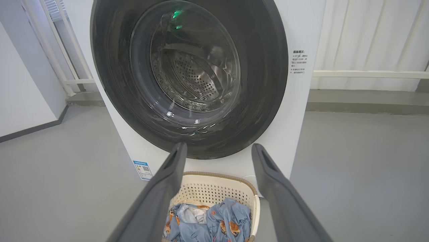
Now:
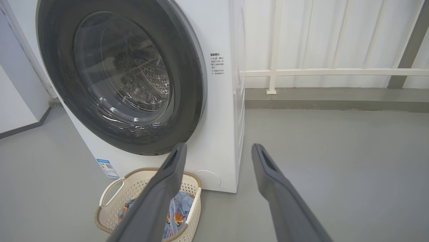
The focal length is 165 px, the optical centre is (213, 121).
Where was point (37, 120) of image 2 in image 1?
[56, 118]
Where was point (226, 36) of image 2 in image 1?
[316, 32]
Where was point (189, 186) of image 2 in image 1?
[237, 192]
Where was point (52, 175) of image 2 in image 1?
[79, 176]
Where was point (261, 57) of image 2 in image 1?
hidden
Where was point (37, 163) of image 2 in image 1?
[61, 164]
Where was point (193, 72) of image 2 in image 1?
[280, 70]
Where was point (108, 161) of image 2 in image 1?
[145, 163]
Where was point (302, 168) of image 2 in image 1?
[347, 173]
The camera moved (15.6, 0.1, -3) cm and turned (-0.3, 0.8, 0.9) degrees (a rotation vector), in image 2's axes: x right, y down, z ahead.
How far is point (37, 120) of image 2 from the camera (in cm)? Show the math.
Match in image 1: (56, 118)
Lens distortion: too large to triangulate
Depth by eye: about 126.4 cm
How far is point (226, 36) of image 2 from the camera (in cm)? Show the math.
Match in image 1: (316, 32)
Lens distortion: small
Corrected for the turn = (316, 32) rotated by (0.3, -0.8, -0.9) degrees = (312, 30)
Disparity in x = 312 - 226 = 86 px
Pixels from centre = 312 - 213 = 99 px
Depth = (focal length * move right - pixels from centre * move ahead) / disparity = (165 * 15.6 - 99 * (-3)) / 86 = (2574 - (-297)) / 86 = 2871 / 86 = 33.4 cm
